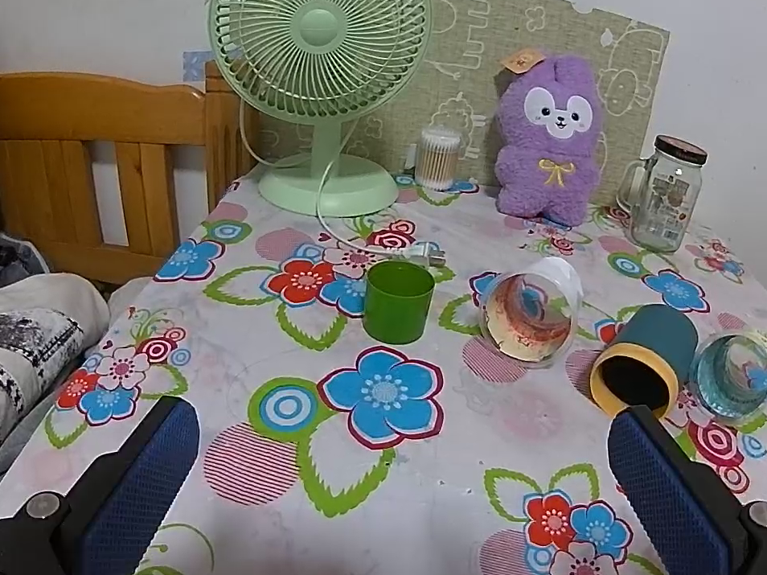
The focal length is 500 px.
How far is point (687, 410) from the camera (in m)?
0.337
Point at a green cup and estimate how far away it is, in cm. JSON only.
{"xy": [398, 300], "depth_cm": 35.9}
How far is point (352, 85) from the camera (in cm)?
46.2
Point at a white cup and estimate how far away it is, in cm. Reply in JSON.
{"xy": [531, 314], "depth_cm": 43.0}
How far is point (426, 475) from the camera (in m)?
0.275
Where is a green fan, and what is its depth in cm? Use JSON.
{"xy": [320, 61], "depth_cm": 43.6}
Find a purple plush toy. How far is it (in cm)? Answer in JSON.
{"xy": [551, 137], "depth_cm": 57.9}
